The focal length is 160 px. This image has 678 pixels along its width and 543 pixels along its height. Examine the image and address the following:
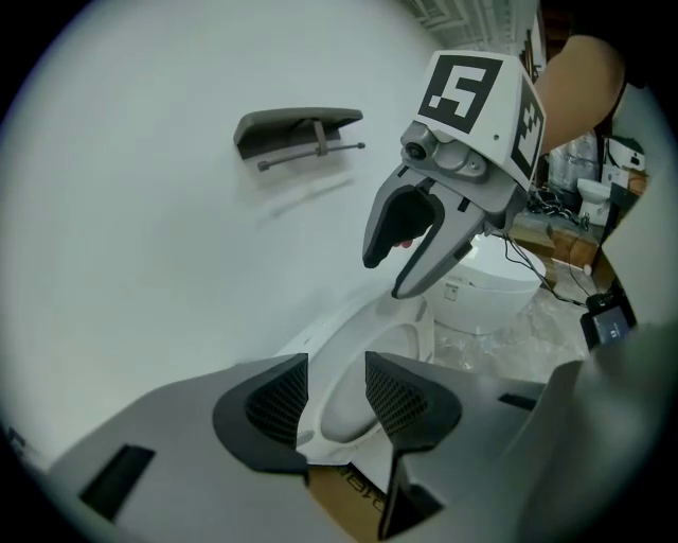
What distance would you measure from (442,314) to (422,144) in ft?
3.340

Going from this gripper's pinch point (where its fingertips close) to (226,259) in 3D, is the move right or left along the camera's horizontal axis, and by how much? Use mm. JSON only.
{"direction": "left", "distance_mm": 240}

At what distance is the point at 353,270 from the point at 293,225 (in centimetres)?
26.0

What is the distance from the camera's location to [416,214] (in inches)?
6.08

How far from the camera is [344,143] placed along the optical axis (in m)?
0.396

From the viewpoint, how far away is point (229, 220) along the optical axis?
0.897 ft

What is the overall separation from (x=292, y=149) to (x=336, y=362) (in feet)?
1.400

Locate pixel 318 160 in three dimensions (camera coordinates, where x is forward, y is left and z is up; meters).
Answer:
(0.361, 0.054, 0.289)

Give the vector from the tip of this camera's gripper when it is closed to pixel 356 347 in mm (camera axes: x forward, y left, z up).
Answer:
(70, -12, -35)

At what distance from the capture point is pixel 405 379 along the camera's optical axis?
62 mm

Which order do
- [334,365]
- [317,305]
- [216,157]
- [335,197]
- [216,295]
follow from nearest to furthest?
[334,365] < [216,157] < [216,295] < [335,197] < [317,305]

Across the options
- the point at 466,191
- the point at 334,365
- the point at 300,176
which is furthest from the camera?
the point at 300,176

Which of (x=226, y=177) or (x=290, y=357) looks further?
(x=226, y=177)

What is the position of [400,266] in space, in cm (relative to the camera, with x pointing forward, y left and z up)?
(76.9, -30.7, 3.2)

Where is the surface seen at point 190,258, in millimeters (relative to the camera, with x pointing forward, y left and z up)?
(241, 285, 28)

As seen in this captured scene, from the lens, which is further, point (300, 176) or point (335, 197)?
point (335, 197)

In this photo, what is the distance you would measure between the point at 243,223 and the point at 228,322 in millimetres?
227

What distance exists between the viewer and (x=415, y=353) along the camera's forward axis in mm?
312

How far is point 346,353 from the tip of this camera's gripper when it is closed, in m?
0.073

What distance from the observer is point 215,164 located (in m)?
0.225

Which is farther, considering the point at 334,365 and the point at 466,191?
the point at 334,365

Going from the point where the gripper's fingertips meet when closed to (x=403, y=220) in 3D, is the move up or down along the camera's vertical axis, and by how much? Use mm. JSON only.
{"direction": "up", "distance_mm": 109}

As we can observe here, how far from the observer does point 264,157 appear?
0.914 ft

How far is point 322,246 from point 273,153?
0.853 ft

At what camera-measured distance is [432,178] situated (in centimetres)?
10.9

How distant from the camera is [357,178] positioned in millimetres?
460

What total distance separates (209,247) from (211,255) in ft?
0.050
